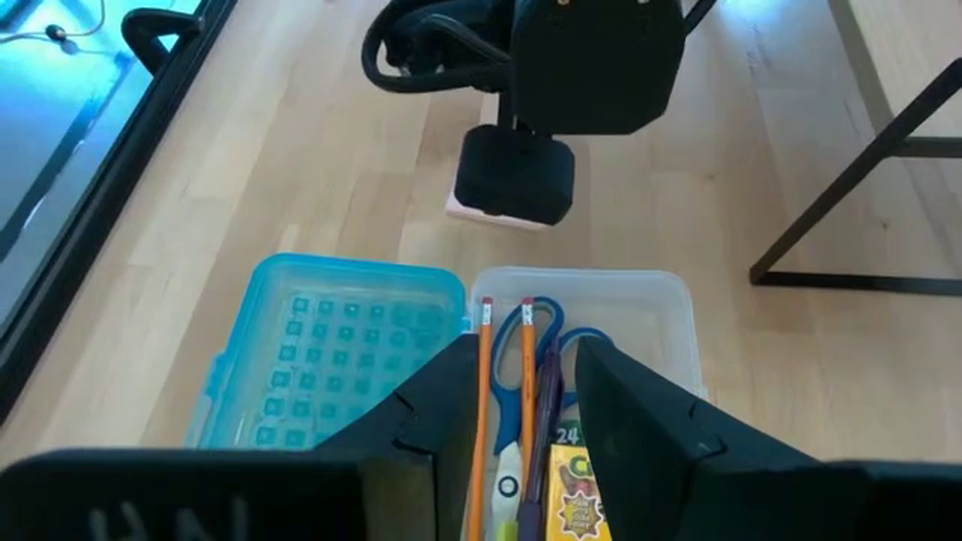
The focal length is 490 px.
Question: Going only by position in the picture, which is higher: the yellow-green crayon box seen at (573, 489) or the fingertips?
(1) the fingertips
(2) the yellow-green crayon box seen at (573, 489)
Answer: 1

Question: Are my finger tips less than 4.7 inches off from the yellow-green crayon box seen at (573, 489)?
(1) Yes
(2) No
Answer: 2

